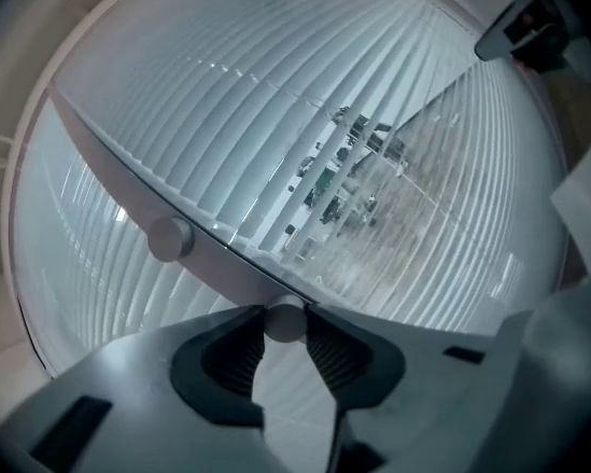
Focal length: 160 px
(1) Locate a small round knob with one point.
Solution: column 169, row 237
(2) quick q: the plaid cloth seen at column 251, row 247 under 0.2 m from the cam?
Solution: I don't see the plaid cloth anywhere in the frame.
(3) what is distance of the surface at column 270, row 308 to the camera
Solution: 0.095 m
